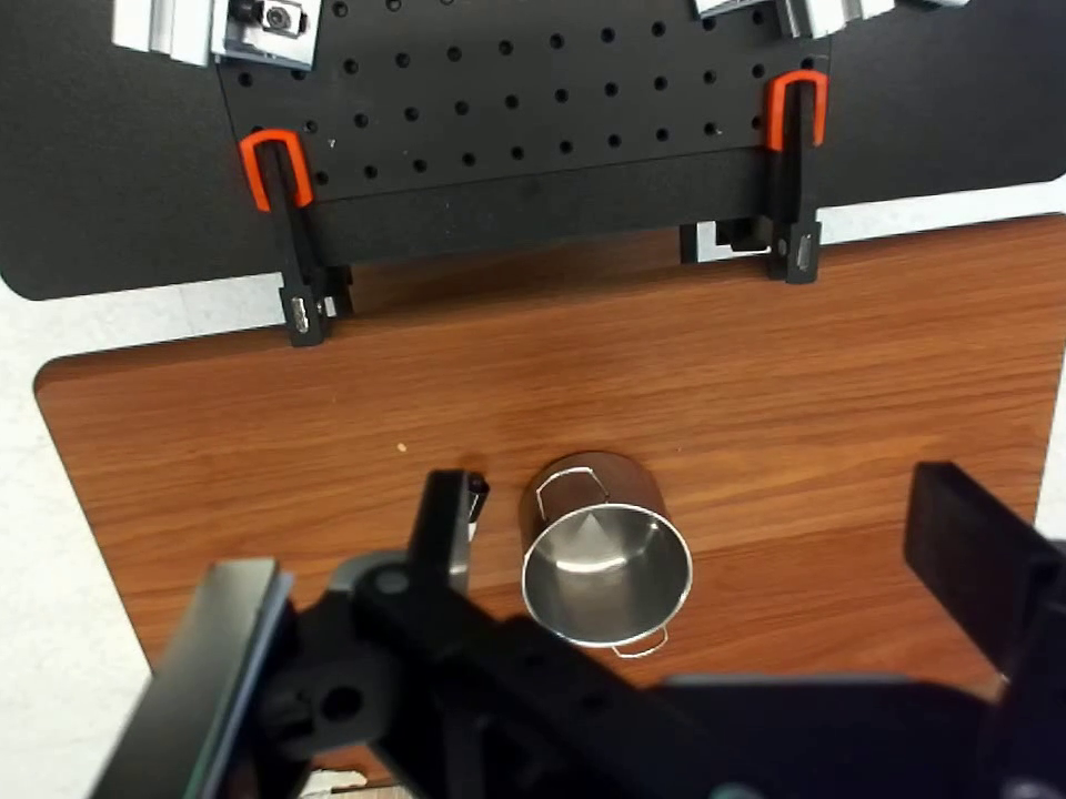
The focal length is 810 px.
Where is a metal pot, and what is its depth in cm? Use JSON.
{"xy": [607, 567], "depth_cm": 51.4}
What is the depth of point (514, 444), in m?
0.48
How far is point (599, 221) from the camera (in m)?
0.45
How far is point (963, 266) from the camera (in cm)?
46.7
